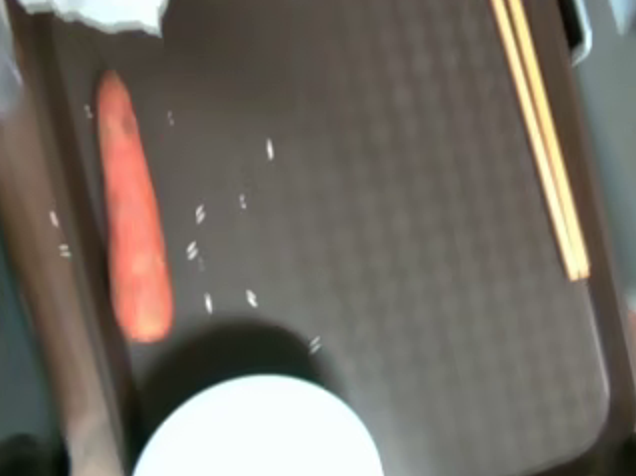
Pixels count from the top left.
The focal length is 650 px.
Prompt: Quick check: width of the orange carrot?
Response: Something like 23 mm.

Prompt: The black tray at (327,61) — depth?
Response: Its depth is about 366 mm.

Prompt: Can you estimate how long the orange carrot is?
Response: It's 135 mm long.

